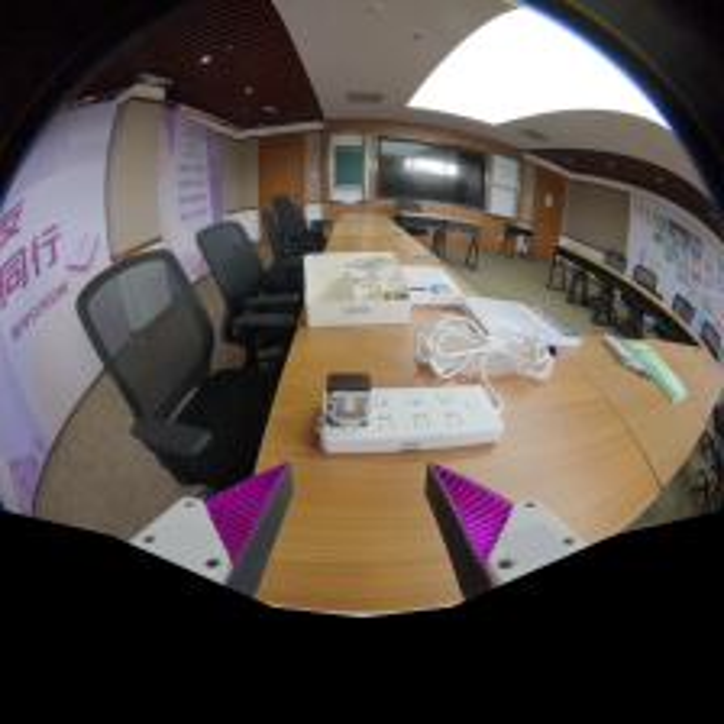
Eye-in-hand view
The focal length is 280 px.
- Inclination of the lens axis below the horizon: 34°
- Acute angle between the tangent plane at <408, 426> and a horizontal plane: 3°
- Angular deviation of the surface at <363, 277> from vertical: 64°
